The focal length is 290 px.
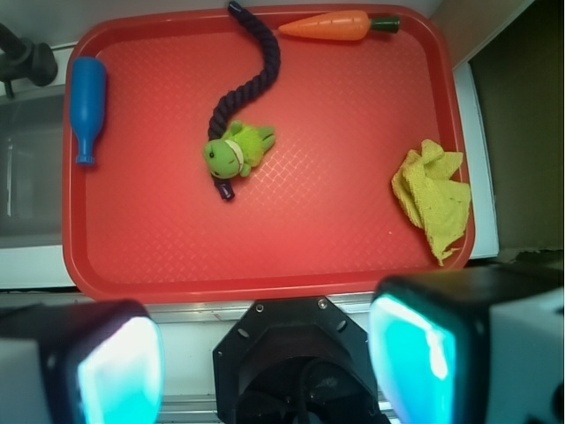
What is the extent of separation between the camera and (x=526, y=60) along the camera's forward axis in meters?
0.26

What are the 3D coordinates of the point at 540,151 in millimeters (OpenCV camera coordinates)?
(269, -64, 261)

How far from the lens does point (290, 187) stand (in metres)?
0.31

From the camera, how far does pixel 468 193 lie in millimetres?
299

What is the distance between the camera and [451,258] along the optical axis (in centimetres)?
29.8

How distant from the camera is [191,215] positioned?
1.015 feet

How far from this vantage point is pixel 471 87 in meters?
0.33

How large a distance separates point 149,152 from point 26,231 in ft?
0.58

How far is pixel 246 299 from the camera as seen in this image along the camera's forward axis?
29.0 centimetres

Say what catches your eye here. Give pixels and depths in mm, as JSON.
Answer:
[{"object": "cloth", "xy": [432, 196], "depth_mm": 293}, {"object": "tray", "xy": [352, 229], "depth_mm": 309}]

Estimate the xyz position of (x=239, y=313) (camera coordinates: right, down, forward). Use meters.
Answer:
(-0.030, 0.102, 0.305)

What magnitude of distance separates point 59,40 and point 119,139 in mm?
160

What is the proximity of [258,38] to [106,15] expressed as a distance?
6.91 inches

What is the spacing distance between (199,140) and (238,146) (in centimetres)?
6.6

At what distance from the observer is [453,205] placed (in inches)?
11.64
